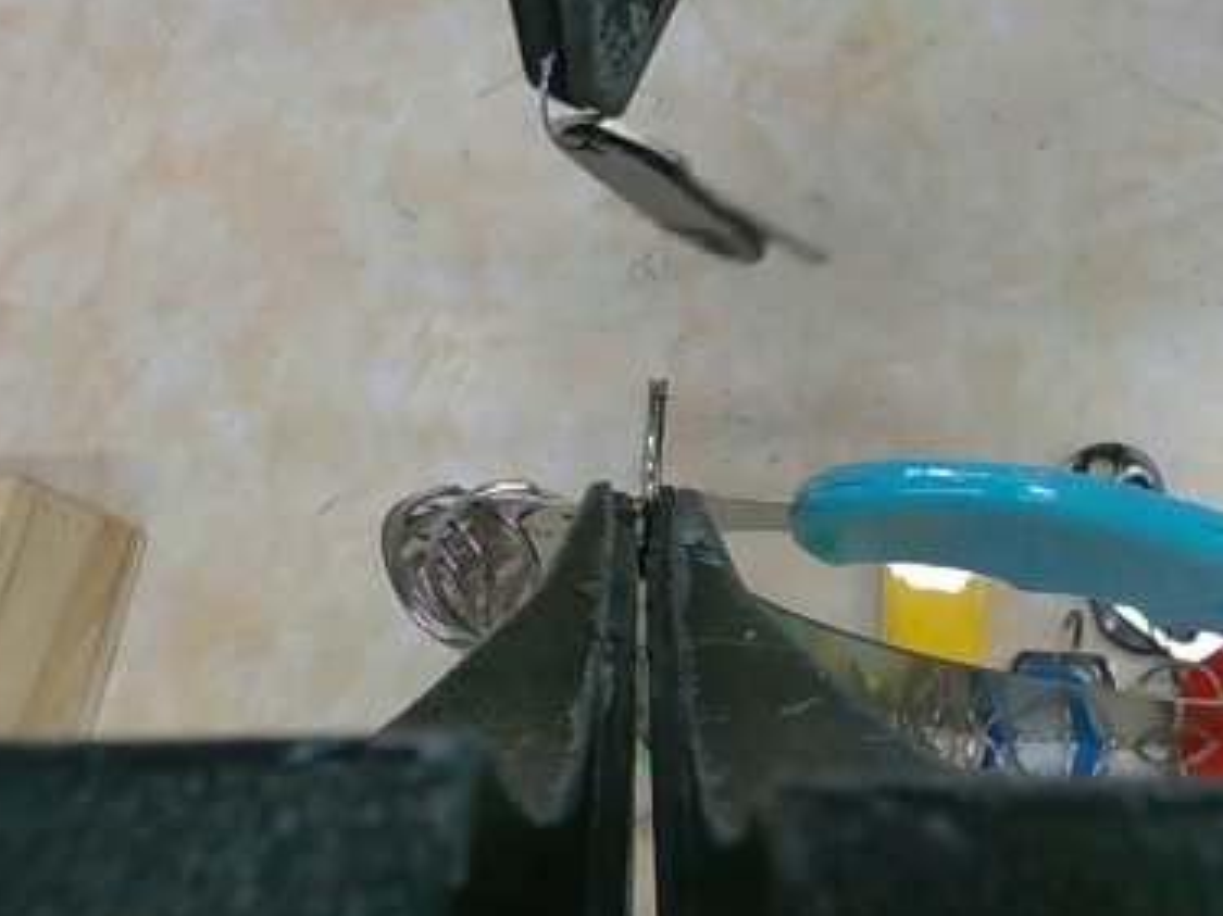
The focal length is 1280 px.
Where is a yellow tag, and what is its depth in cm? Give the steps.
Location: (927, 601)
Edge pixels: (882, 614), (980, 614)
Apparent size = 980 - 882 = 98 px
True size: about 2.2 cm
Distance = focal length * true size / apparent size = 1280 * 2.2 / 98 = 28.7 cm
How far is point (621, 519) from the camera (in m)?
0.13
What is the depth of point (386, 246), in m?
0.42
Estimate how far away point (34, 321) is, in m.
0.48
